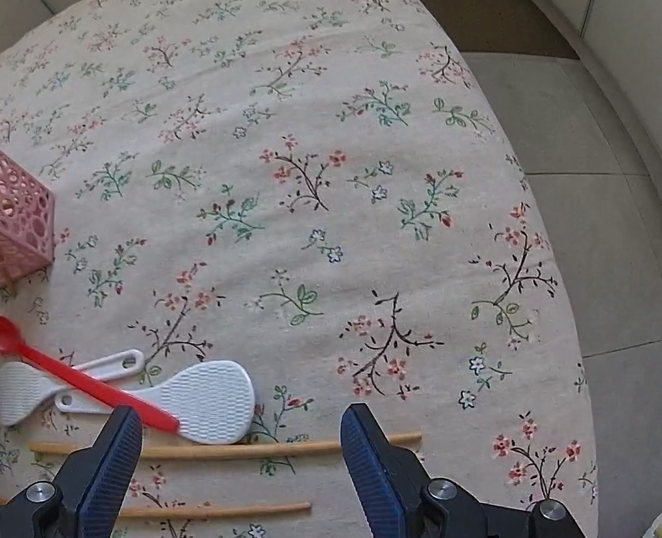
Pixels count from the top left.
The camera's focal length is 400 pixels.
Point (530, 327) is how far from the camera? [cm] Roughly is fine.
around 20 cm
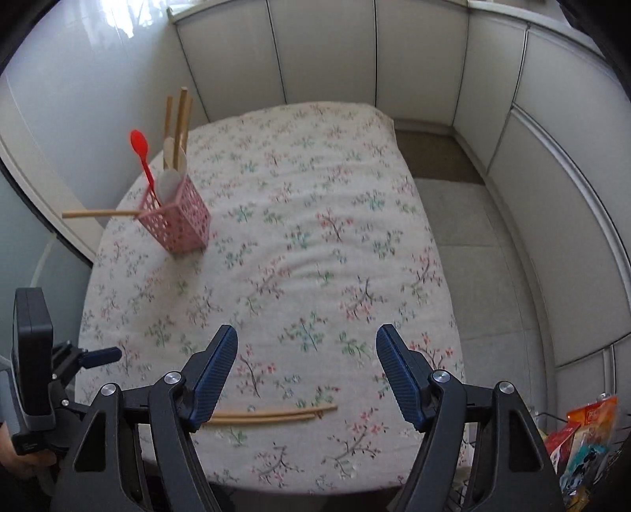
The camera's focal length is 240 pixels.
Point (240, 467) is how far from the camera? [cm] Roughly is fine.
around 19 cm
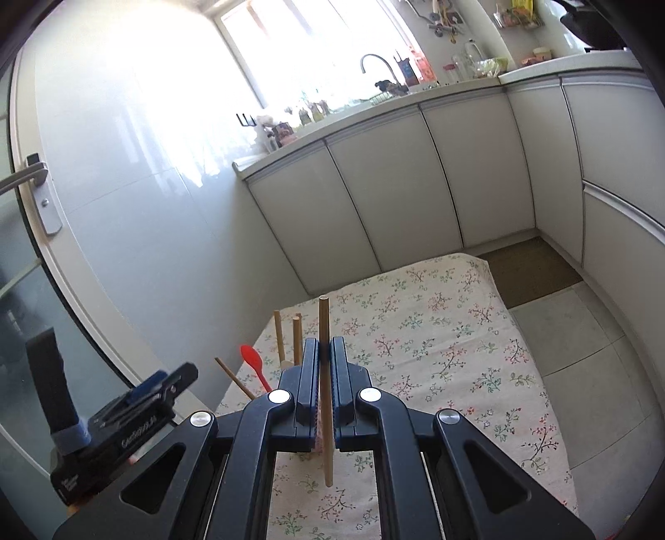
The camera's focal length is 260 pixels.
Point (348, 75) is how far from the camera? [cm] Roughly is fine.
around 121 cm
